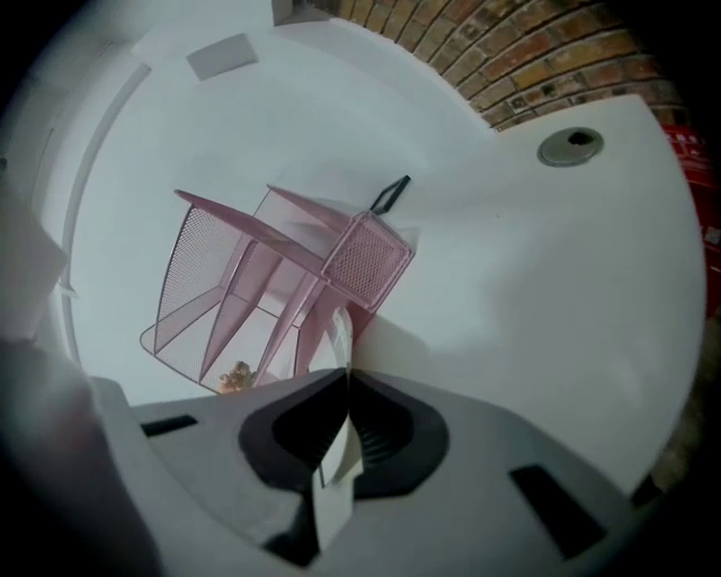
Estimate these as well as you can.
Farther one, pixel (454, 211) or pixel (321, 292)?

pixel (321, 292)

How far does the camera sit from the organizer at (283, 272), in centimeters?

approx. 48.6 centimeters

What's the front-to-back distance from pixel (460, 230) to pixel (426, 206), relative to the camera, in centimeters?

approx. 8.4 centimeters

